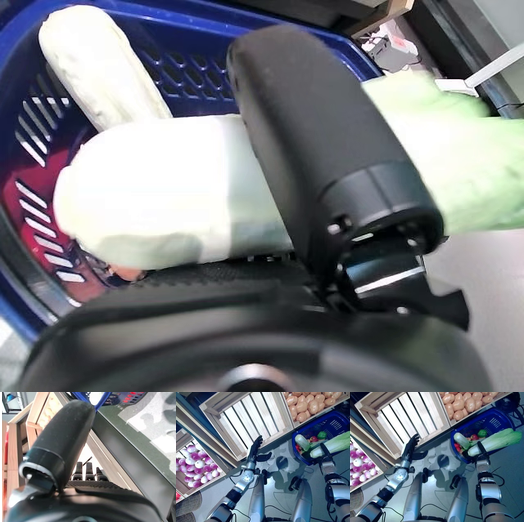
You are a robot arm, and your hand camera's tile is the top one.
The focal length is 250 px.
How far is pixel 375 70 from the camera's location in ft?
1.179

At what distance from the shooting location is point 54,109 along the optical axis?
23.8 centimetres

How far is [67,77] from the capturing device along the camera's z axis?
208 mm

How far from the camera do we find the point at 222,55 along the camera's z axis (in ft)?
1.044

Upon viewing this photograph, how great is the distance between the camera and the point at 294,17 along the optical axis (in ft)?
1.091

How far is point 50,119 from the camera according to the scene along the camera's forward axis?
23.6 centimetres
